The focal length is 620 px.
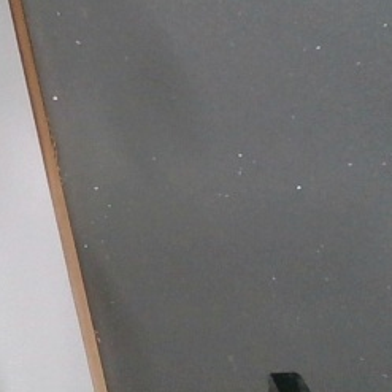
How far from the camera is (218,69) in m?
0.271

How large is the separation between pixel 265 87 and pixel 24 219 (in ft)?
0.386

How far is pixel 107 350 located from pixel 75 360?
0.028m

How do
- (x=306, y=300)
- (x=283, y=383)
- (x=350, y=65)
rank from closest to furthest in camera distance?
1. (x=283, y=383)
2. (x=350, y=65)
3. (x=306, y=300)

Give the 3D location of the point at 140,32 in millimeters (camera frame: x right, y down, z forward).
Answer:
(-25, -73, 273)

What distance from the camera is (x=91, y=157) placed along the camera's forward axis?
29.1cm

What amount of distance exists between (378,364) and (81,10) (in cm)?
20.9

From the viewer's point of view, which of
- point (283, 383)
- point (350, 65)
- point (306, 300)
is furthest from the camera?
point (306, 300)

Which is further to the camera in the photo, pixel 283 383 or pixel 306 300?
pixel 306 300

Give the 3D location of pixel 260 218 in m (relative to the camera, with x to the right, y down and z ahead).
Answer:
(0.029, 0.010, 0.282)

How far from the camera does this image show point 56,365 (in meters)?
0.267

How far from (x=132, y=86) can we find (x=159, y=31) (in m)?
0.028

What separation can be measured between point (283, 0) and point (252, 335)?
0.152 m

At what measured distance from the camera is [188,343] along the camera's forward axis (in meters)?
0.303

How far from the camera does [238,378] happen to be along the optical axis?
30.3 cm

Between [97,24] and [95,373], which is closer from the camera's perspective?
[97,24]

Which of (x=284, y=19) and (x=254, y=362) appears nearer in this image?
(x=284, y=19)

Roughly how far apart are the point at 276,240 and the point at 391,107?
7.5cm

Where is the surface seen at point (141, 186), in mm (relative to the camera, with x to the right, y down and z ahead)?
(-26, -5, 289)

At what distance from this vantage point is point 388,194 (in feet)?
0.882

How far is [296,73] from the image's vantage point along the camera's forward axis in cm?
26.5

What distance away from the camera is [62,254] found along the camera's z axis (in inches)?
11.34

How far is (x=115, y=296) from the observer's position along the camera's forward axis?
1.001ft
